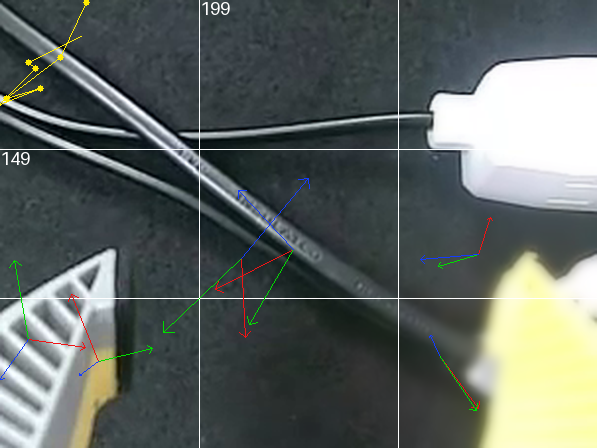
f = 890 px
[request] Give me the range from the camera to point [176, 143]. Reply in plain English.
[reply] Somewhere near 6.7 in.
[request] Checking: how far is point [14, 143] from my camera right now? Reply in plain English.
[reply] The depth is 6.8 in.
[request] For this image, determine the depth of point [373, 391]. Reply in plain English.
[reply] Around 6.8 in.
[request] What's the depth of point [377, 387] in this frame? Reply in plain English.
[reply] About 6.8 in from the camera.
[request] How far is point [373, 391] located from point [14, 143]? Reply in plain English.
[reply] My estimate is 3.3 in.
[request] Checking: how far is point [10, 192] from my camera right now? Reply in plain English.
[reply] I'd estimate 6.7 in.
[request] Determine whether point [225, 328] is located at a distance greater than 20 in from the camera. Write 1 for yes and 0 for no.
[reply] 0
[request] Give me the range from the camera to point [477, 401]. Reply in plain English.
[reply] It's 6.8 in away.
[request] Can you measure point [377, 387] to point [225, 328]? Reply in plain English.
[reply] Roughly 1.2 in in a straight line.
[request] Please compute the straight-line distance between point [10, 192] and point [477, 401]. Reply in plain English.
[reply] roughly 3.8 in
